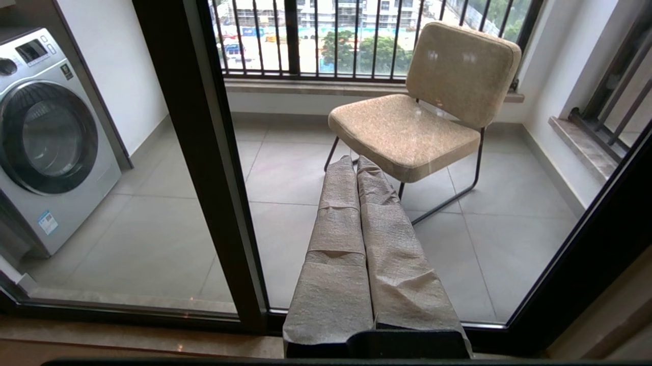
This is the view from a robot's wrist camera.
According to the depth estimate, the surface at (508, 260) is 4.6 ft from the camera.
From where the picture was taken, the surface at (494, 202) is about 5.4 ft away.
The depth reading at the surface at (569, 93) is 5.5 ft.
